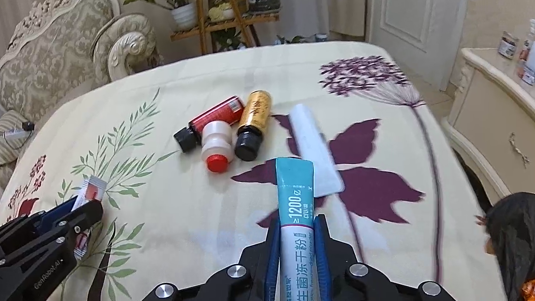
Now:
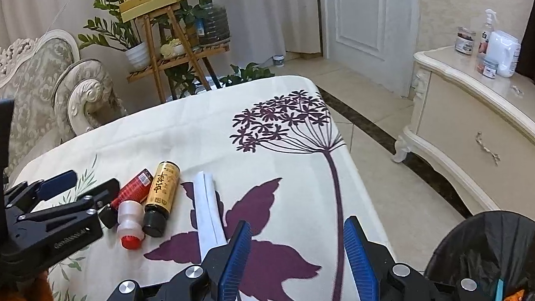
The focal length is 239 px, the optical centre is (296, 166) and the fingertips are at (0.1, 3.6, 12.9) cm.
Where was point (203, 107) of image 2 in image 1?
[282, 56]
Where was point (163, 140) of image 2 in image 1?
[247, 78]
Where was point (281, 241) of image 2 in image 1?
[387, 169]
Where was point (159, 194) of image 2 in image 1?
[256, 117]
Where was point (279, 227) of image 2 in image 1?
[382, 158]
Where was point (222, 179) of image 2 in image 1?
[318, 114]
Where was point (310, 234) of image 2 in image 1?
[411, 167]
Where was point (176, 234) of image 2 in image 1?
[271, 159]
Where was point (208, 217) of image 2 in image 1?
[314, 142]
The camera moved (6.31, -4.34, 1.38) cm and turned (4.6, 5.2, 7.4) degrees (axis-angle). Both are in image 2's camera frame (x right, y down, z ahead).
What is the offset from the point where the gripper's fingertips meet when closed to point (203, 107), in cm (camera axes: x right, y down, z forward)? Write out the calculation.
Same point in image 1: (282, 56)
Lens distortion: too large to triangulate
Estimated depth: about 30.8 cm
Right of the camera: about -13.1 cm
Down from the camera: about -8.3 cm
Offset = (right, down, depth) - fingertips = (-13.1, -8.3, 30.8) - (0.1, 3.6, 12.9) = (-13.2, -11.9, 17.9) cm
Between the fingers? no
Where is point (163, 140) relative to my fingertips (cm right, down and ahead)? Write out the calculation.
Same point in image 1: (247, 78)
Lens distortion: too large to triangulate
Estimated depth: about 26.1 cm
Right of the camera: about -16.4 cm
Down from the camera: about -3.3 cm
Offset = (right, down, depth) - fingertips = (-16.4, -3.3, 26.1) - (0.1, 3.6, 12.9) = (-16.5, -6.9, 13.2) cm
Between the fingers? no
